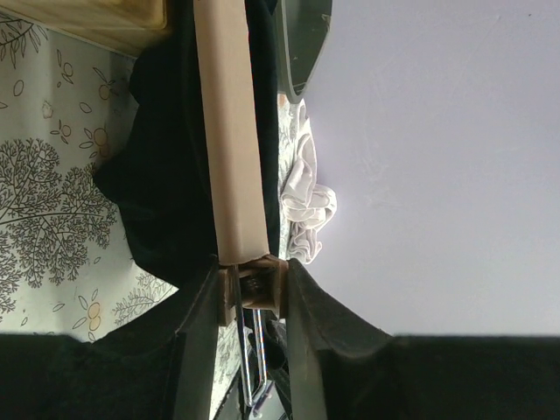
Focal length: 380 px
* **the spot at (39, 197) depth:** 161mm.
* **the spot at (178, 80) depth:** 168mm.
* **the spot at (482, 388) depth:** 32mm.
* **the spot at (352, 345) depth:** 69mm.
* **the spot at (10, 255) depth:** 149mm.
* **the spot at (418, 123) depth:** 741mm.
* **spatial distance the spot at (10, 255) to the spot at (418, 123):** 726mm.
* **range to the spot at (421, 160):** 759mm.
